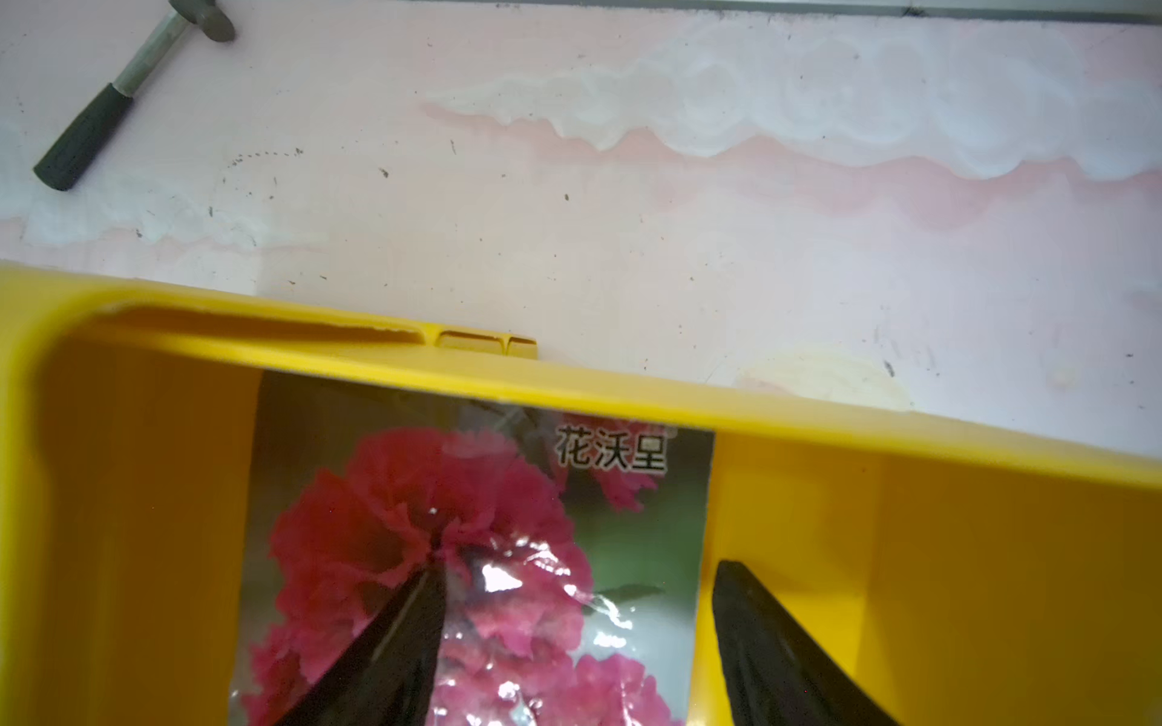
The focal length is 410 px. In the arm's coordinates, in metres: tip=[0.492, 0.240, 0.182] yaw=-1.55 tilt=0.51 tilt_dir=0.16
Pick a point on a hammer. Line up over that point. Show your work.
Hammer: at (103, 119)
Going straight down, the gripper lands at: (579, 580)
Offset right in the image ≈ -0.337 m
Offset up in the image ≈ 0.207 m
Image right, in the arm's axes = (cos(yaw), sin(yaw)) = (cos(-1.55), sin(-1.55)) = (0.021, -1.000)
Image up, in the arm's axes = (-sin(yaw), cos(yaw)) = (1.000, 0.021)
Move = offset right · image right + offset up · image up = -0.337 · (0.021, -1.000) + 0.207 · (1.000, 0.021) = (0.200, 0.341) m
New position = tip + move = (0.492, 0.240) + (0.200, 0.341) = (0.692, 0.581) m
Distance to move = √(0.200² + 0.341²) = 0.395 m
Already lined up (within 0.02 m)? 0.395 ≥ 0.02, so no
